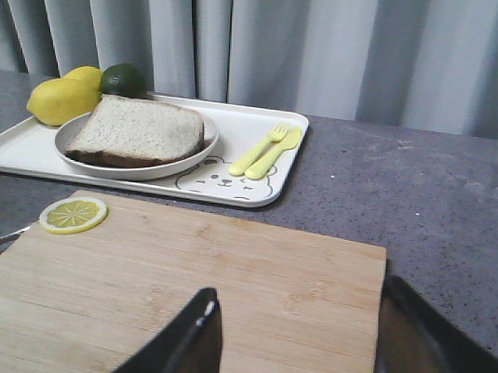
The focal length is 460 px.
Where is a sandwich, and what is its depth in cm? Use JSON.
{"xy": [128, 132], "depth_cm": 53.3}
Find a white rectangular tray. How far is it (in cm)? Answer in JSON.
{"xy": [28, 153], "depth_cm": 56.6}
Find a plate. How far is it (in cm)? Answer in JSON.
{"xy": [133, 174], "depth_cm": 50.6}
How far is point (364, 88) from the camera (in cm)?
73.2
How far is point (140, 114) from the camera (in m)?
0.56
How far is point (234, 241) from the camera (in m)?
0.43
